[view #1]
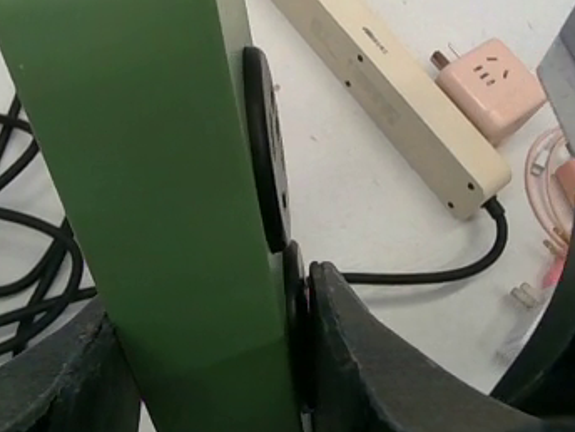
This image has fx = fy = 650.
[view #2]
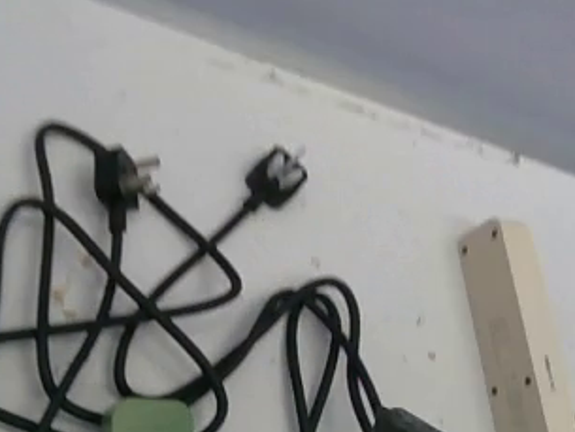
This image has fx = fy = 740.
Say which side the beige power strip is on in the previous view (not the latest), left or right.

right

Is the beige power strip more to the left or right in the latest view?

right

